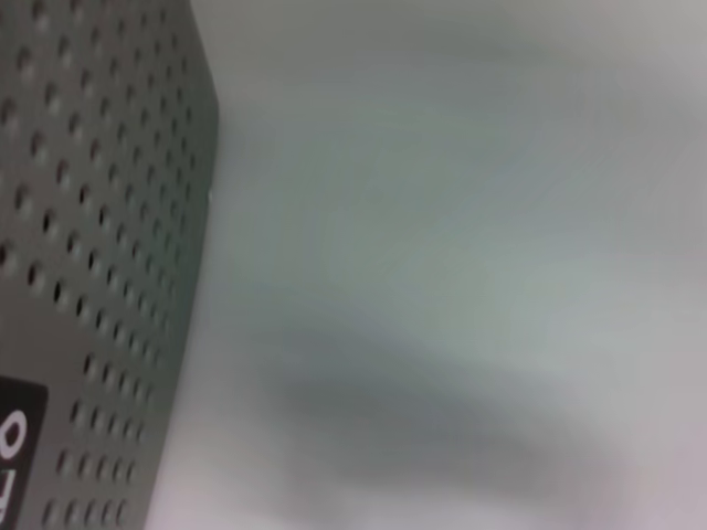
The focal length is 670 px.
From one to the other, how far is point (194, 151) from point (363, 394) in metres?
0.094

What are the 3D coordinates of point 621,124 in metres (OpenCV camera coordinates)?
(0.100, -0.053, 0.247)

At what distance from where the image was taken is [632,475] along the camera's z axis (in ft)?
0.678

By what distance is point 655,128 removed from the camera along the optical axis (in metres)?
0.246

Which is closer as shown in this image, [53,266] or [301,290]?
[53,266]

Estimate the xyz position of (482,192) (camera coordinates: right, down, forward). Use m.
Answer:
(0.048, -0.027, 0.240)

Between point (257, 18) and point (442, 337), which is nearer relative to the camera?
point (442, 337)

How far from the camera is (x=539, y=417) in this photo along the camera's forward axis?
213 millimetres

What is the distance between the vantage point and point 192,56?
202 millimetres

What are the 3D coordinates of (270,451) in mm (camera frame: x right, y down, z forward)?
(-24, 57, 213)

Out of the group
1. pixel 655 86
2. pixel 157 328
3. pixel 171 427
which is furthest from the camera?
pixel 655 86

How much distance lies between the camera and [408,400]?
0.711ft

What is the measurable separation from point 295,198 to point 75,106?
0.117m

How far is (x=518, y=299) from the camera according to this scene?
22.6 cm

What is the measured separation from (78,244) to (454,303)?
12.8 cm

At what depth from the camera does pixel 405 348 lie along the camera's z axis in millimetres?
222

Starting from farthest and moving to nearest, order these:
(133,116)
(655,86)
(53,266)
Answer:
(655,86)
(133,116)
(53,266)

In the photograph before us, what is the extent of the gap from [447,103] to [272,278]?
9.4 cm

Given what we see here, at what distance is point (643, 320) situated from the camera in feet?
0.729

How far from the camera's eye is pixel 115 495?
171mm

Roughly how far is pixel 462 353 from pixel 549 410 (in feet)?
0.104

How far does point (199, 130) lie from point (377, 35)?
0.297ft
